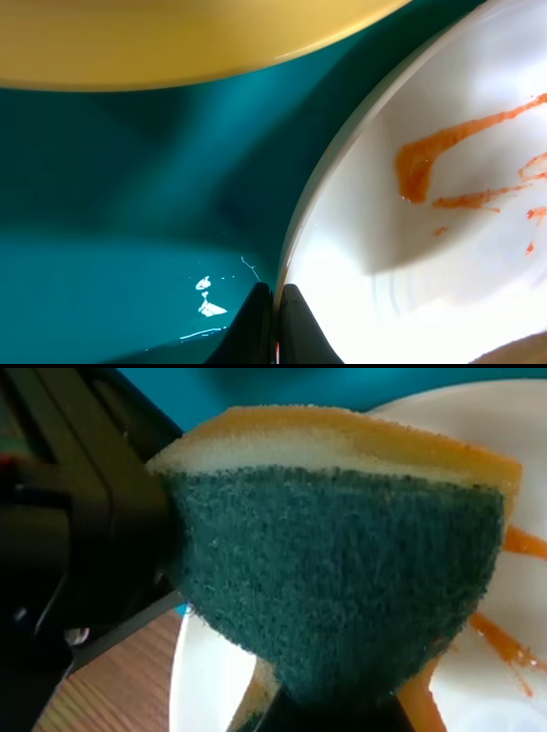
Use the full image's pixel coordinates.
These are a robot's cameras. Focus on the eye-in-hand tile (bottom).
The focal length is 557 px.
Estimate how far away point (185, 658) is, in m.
0.164
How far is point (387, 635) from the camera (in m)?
0.079
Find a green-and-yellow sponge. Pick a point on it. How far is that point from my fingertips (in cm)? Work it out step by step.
Where the fingertips would meet: at (332, 699), depth ≈ 9.5 cm
Green-and-yellow sponge: at (339, 567), depth ≈ 7.6 cm
Forward = object depth − fingertip depth = 7.6 − 9.5 = -1.9 cm
Right of the fingertips ≈ 0.1 cm
Down from the fingertips ≈ -2.5 cm
Total distance = √(forward² + right² + down²) = √((-1.9)² + 0.1² + (-2.5)²) = 3.1 cm
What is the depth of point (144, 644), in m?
0.223
